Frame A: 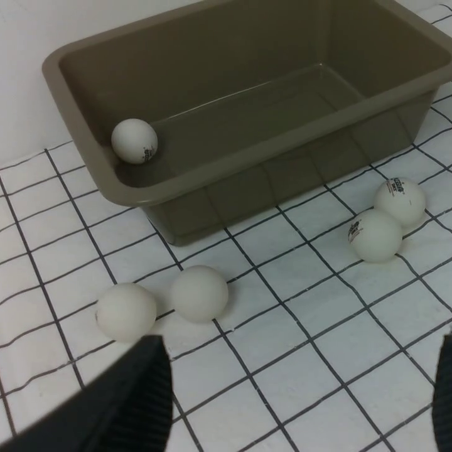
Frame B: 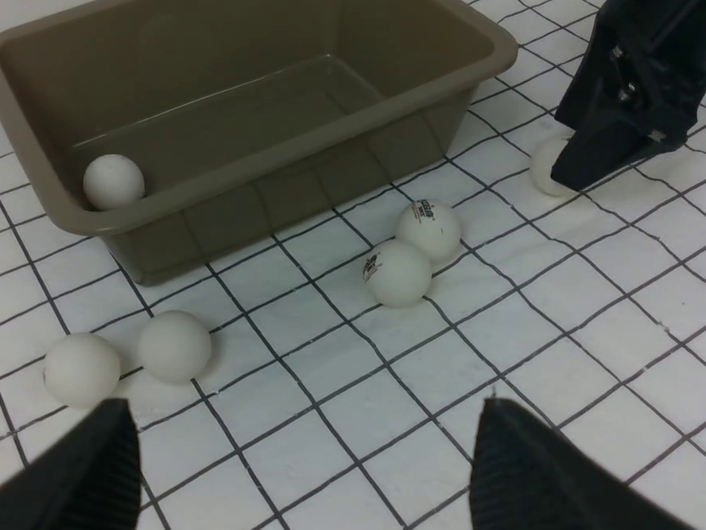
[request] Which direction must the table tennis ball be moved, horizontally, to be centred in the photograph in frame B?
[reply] right
